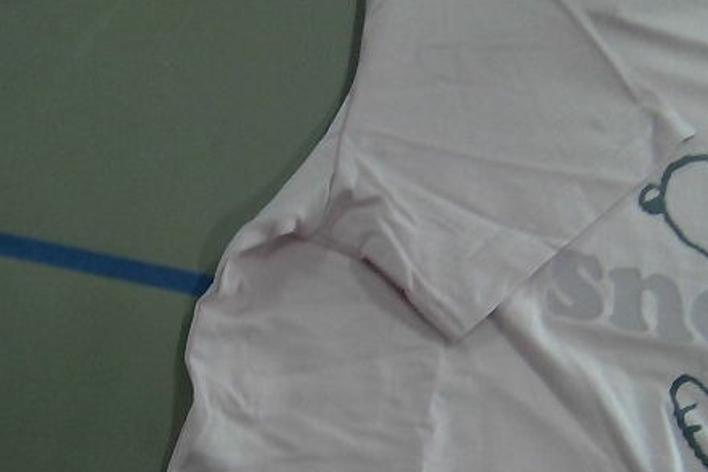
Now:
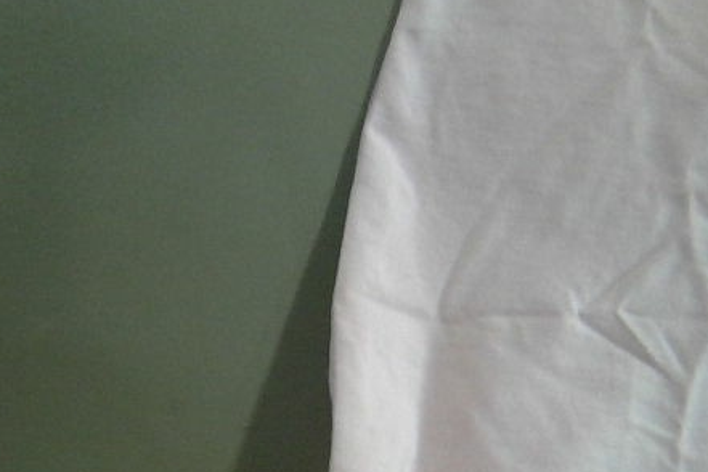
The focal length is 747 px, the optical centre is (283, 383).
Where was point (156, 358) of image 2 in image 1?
out of view
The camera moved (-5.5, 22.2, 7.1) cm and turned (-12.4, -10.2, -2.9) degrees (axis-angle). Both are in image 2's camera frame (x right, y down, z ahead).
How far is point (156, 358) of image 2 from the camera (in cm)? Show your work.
Same point in image 1: out of view, so can't triangulate
Depth by eye ≈ 21.0 cm
